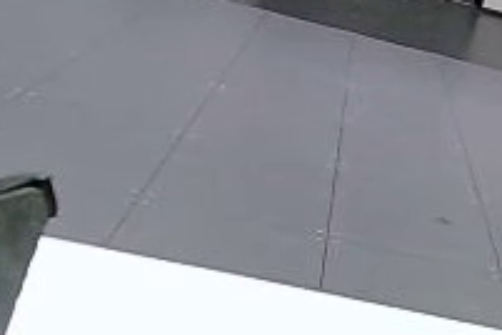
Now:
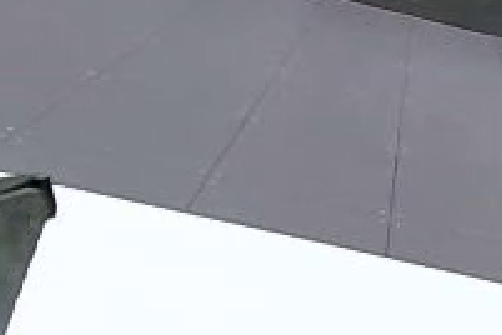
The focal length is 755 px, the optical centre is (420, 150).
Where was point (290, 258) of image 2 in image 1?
[192, 295]
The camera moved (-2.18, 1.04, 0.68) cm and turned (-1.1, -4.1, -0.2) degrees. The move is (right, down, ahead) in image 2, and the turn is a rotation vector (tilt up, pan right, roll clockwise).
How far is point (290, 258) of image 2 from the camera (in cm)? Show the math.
Same point in image 1: (192, 295)
Lens distortion: small
With the camera's turn undone = (192, 295) rotated by (1.1, 4.1, 0.2) degrees = (250, 277)
Parallax in x = 250 - 290 = -40 px
Pixels from centre = 250 - 420 = -170 px
Depth = (focal length * move right - pixels from centre * move ahead) / parallax = (755 * (-2.18) - (-170) * 0.68) / (-40) = (-1645.9 - (-115.6)) / (-40) = -1530.3 / (-40) = 38.3 cm
